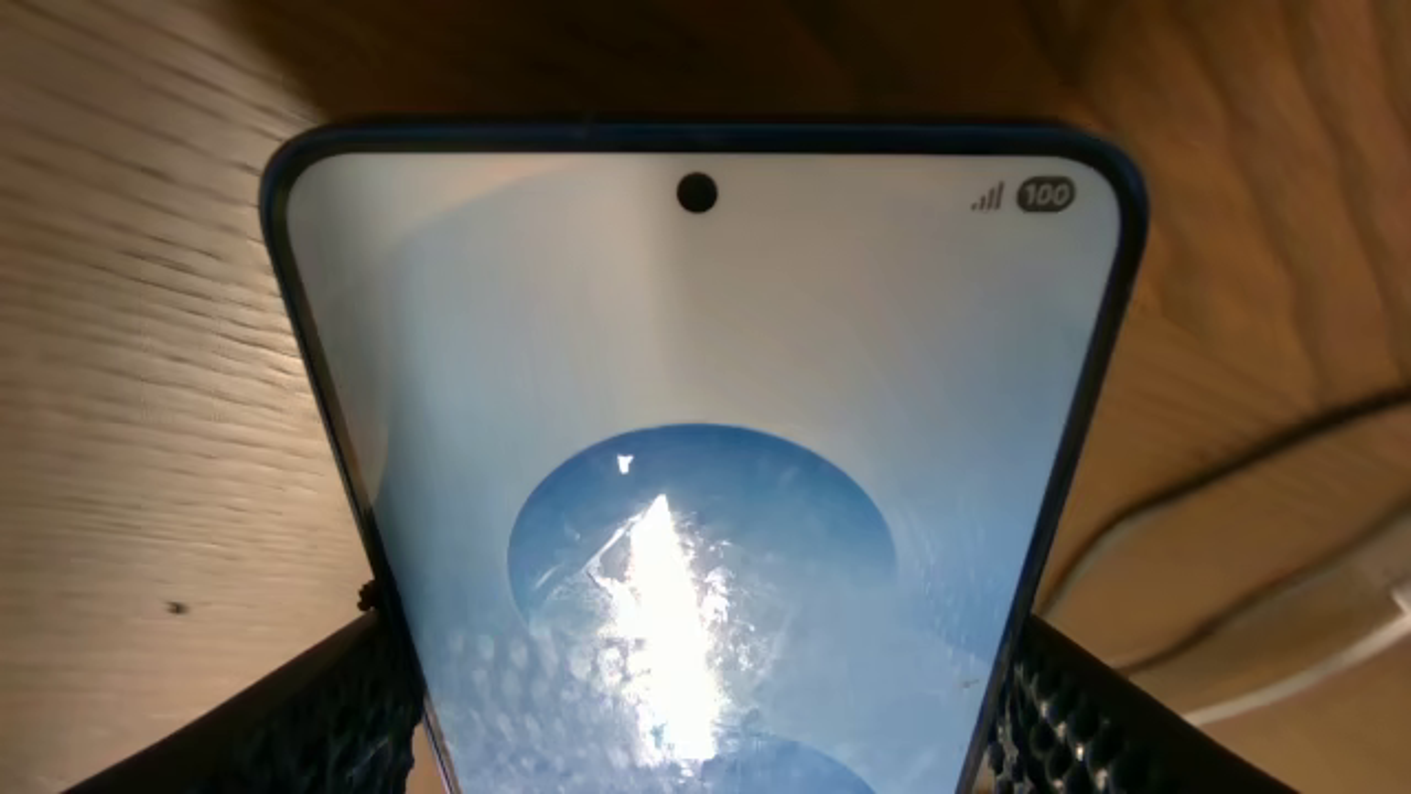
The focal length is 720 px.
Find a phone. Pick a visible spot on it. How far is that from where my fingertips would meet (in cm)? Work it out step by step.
Where the fingertips would meet: pixel (704, 651), depth ≈ 9.5 cm
Phone: pixel (708, 351), depth ≈ 6.6 cm
Ahead = object depth − fingertip depth = 6.6 − 9.5 = -2.9 cm
Right of the fingertips ≈ 0.1 cm
Down from the fingertips ≈ -3.8 cm
Straight-line distance = √(ahead² + right² + down²) = √((-2.9)² + 0.1² + (-3.8)²) = 4.8 cm
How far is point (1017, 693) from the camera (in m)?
0.084
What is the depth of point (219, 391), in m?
0.101
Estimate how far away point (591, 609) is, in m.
0.082
